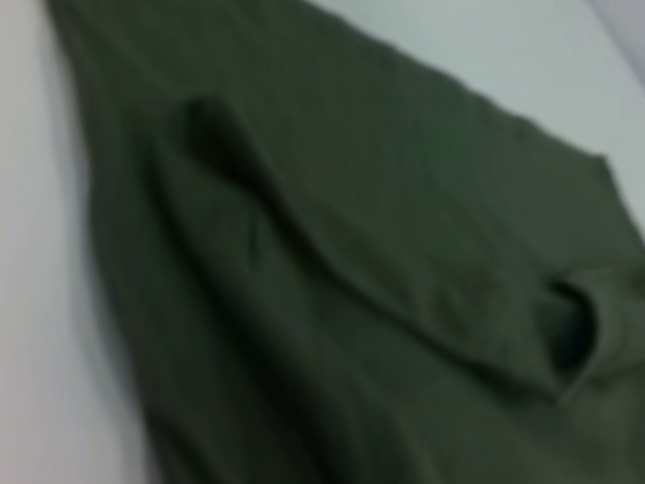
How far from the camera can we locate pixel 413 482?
0.273 metres

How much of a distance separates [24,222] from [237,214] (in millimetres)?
85

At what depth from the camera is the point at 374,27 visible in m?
0.524

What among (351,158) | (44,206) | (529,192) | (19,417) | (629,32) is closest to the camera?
(19,417)

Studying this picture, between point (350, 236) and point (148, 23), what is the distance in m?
0.126

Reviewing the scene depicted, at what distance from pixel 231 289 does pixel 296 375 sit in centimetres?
3.6

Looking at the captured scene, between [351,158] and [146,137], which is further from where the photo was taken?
[351,158]

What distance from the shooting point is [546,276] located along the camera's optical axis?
1.508 ft

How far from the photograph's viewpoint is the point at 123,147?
0.286 metres

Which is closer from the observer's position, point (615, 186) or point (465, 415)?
point (465, 415)

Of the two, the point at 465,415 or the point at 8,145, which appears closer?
the point at 8,145

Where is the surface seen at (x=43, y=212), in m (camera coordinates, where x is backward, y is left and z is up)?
(-0.245, 0.086, 0.009)

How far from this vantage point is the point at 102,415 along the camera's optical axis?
0.713 ft

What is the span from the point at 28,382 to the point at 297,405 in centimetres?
9.0

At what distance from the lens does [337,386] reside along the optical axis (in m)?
0.276

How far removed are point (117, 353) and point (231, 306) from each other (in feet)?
0.156

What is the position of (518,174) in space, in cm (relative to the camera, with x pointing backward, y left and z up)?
(-53.1, -12.6, 4.4)

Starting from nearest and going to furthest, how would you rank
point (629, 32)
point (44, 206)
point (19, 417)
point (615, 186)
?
point (19, 417) < point (44, 206) < point (615, 186) < point (629, 32)

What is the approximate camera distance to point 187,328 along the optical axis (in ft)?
0.835

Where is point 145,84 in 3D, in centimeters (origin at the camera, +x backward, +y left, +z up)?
(-31.7, 7.0, 6.2)

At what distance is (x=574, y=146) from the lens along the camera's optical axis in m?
0.654

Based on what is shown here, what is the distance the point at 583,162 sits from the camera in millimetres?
639

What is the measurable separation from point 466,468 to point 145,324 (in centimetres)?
13.9
